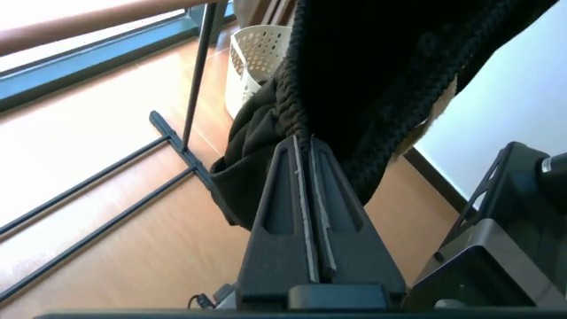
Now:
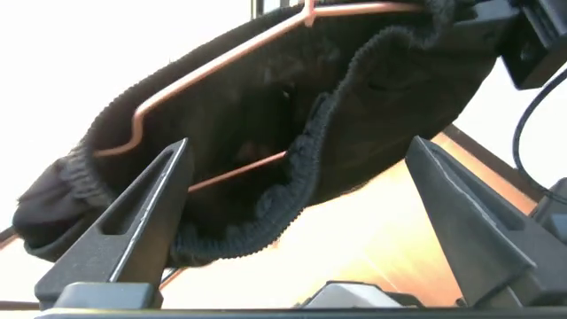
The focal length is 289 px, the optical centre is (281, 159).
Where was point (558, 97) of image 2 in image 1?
[468, 96]
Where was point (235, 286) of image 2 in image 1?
[150, 267]
